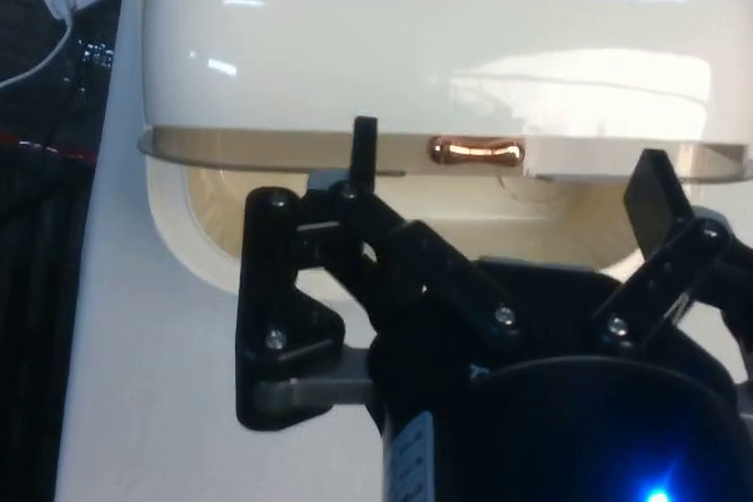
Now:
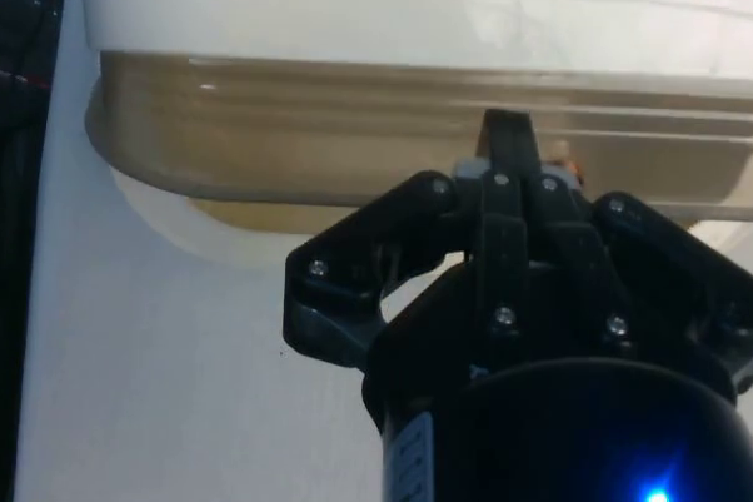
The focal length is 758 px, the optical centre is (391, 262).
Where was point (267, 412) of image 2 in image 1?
[278, 431]
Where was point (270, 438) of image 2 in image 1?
[281, 455]
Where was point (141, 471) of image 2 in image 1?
[167, 486]
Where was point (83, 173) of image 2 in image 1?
[122, 223]
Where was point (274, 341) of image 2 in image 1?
hidden
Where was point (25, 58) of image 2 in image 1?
[56, 130]
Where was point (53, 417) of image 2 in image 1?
[91, 438]
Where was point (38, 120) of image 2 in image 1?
[68, 186]
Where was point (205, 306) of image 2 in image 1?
[224, 336]
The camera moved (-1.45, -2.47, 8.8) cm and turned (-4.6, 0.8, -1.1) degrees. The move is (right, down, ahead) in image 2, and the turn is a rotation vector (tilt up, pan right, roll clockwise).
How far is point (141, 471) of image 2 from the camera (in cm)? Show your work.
Match in image 1: (167, 486)
Lens distortion: small
With the camera's turn undone = (167, 486) rotated by (4.6, -0.8, 1.1) degrees = (156, 418)
Parallax in y = 418 - 471 = -53 px
Pixels from centre = 418 - 262 = 156 px
Depth = (focal length × move down - pixels from centre × move ahead) / parallax = (758 × (-2.47) - 156 × 8.8) / (-53) = (-1872.26 - 1372.8) / (-53) = -3245.06 / (-53) = 61.2 cm
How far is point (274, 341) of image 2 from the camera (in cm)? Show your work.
Match in image 1: hidden, so can't triangulate
Depth ≈ 57.0 cm
